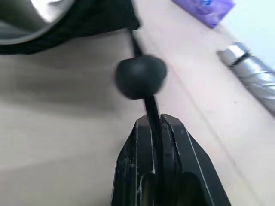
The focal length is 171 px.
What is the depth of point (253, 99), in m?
0.240
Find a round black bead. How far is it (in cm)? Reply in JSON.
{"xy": [140, 76], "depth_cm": 7.5}
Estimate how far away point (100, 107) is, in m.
0.104
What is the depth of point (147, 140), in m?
0.070
